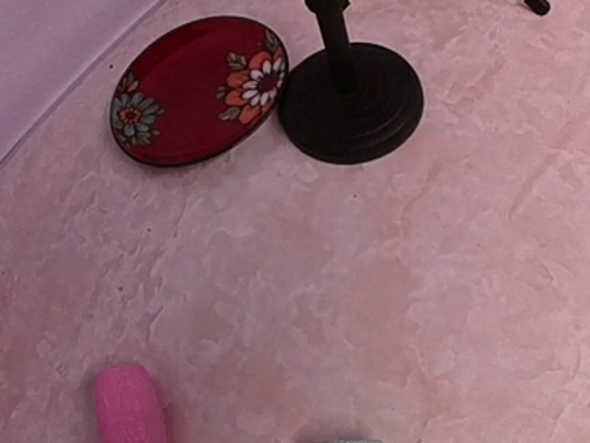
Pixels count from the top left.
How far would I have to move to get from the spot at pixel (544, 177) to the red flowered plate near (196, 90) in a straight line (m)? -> 0.286 m
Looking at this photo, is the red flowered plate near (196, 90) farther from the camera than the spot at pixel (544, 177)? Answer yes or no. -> yes
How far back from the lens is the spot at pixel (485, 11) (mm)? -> 423 mm
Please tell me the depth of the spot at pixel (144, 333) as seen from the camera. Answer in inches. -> 14.6 in
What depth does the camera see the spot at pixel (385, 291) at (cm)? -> 34.3 cm
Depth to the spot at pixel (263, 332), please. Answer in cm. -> 35.2 cm
